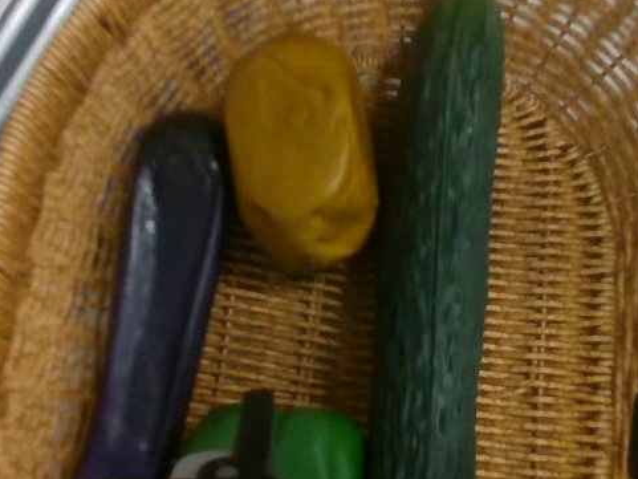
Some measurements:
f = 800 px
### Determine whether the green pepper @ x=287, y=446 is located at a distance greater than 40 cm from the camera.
No

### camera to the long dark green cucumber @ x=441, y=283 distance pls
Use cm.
26.8 cm

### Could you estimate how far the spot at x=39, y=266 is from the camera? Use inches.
11.2 in

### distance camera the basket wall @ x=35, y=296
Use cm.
28.1 cm

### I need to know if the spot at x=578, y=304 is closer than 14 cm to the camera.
No

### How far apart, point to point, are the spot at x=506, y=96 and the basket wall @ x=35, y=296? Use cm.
20.0 cm

